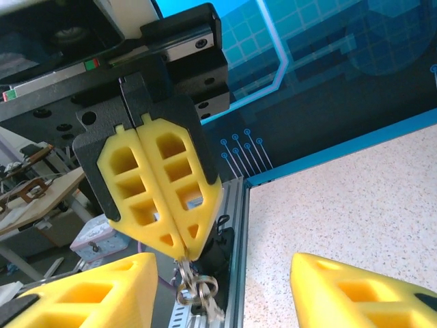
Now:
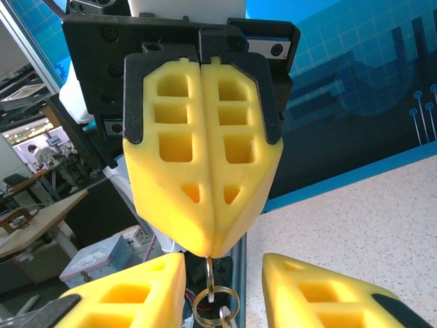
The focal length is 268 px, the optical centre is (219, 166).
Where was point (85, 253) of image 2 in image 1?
[92, 224]
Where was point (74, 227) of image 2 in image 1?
[89, 195]
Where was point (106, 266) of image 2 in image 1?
[112, 237]
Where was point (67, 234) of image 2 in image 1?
[82, 202]
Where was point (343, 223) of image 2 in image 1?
[348, 193]
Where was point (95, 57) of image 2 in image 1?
moved
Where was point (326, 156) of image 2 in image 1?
[334, 121]
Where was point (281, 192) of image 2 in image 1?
[285, 160]
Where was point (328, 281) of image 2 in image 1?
on the gripper
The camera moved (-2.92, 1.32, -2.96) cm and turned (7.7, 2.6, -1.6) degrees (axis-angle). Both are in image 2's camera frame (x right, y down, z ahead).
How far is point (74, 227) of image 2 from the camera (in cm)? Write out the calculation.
Same point in image 1: (89, 195)
Lens distortion: small
Without the rotation = (89, 195) rotated by (-7.7, -2.6, 1.6) degrees = (69, 229)
Shift in x = 69 - 74 = -5 px, too small to triangulate
Depth ≈ 246.9 cm
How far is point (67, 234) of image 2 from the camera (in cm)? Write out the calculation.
Same point in image 1: (82, 202)
Lens distortion: small
Without the rotation = (82, 202) rotated by (-7.7, -2.6, 1.6) degrees = (61, 237)
Shift in x = 61 - 67 = -6 px, too small to triangulate
Depth ≈ 251.0 cm
